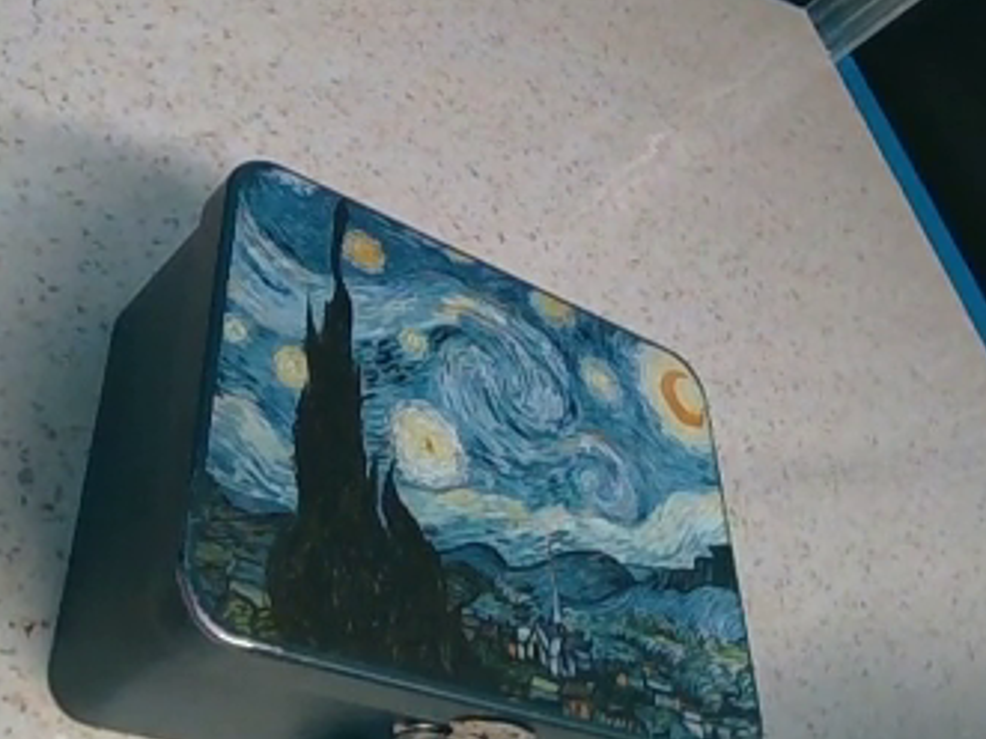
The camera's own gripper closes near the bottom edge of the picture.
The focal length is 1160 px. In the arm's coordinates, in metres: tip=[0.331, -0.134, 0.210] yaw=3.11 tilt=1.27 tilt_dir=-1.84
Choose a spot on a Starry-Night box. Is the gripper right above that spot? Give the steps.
Starry-Night box: at (397, 490)
Spot straight below the gripper: below the picture
Gap right in the picture ≈ 0.082 m
Gap up in the picture ≈ 0.107 m
Picture right, in the arm's axes = (cos(yaw), sin(yaw)) = (cos(3.11), sin(3.11)) = (-1.000, 0.032)
Picture up, in the arm's axes = (-sin(yaw), cos(yaw)) = (-0.032, -1.000)
Move = gap right · picture right + gap up · picture up = 0.082 · (-1.000, 0.032) + 0.107 · (-0.032, -1.000) = (-0.085, -0.104) m
New position = tip + move = (0.331, -0.134) + (-0.085, -0.104) = (0.246, -0.238) m
Length of the move = √((-0.085)² + (-0.104)²) = 0.134 m
Lined up (within 0.02 m)? 0.134 ≥ 0.02, so no
